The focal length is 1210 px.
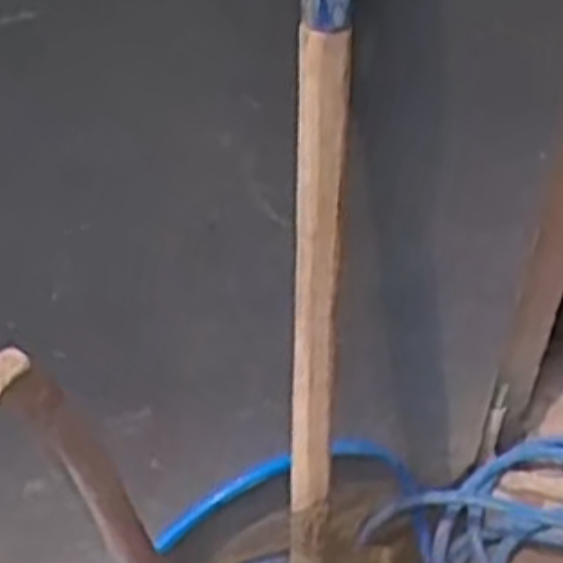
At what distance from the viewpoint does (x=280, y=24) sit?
1.098m

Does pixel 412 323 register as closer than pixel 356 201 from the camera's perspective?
No

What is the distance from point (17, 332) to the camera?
1.188m

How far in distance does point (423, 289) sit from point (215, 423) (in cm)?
29.5

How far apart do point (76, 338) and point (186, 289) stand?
4.82 inches

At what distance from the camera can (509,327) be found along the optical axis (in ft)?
5.497

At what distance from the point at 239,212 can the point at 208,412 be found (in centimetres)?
28.6

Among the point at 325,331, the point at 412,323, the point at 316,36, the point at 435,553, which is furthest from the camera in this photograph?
the point at 435,553

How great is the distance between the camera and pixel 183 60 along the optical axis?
1233 millimetres

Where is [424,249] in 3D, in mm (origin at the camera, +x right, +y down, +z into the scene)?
(167, -37, 1404)

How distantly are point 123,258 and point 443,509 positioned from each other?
694 millimetres

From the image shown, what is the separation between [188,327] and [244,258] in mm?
97

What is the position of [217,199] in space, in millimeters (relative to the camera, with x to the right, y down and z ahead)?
(-62, -80, 1181)

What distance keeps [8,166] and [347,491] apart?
724 mm

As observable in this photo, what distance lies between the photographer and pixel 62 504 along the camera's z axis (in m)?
1.372

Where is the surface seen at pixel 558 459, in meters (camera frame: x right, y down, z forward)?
(0.421, 0.270, 1.817)

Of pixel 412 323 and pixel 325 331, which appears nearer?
pixel 325 331

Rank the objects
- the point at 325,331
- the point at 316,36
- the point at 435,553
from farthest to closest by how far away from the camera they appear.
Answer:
the point at 435,553
the point at 325,331
the point at 316,36

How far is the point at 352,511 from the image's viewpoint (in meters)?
1.606

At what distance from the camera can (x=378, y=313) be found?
1416 mm

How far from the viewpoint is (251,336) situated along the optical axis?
1.358 metres

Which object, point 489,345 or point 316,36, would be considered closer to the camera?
point 316,36

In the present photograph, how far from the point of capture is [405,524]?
5.438 feet
